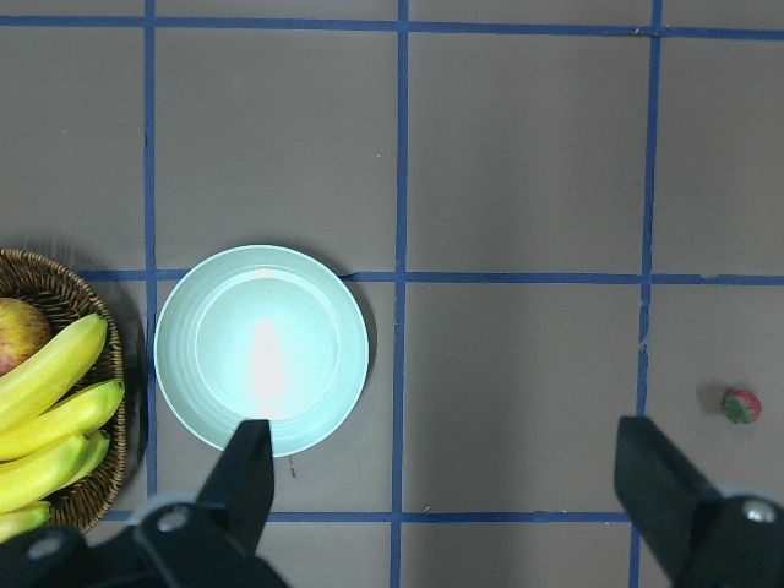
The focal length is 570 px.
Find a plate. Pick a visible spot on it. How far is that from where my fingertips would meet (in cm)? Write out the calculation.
Where the fingertips would meet: pixel (443, 431), depth ≈ 15.9 cm
Plate: pixel (262, 333), depth ≈ 54.1 cm
Forward = object depth - fingertip depth = 54.1 - 15.9 = 38.2 cm
Right of the fingertips ≈ -14.3 cm
Down from the fingertips ≈ 0.1 cm
Distance = √(forward² + right² + down²) = √(38.2² + (-14.3)² + 0.1²) = 40.8 cm
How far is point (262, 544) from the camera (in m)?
0.556
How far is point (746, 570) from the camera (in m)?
0.079
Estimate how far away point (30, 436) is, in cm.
47.0
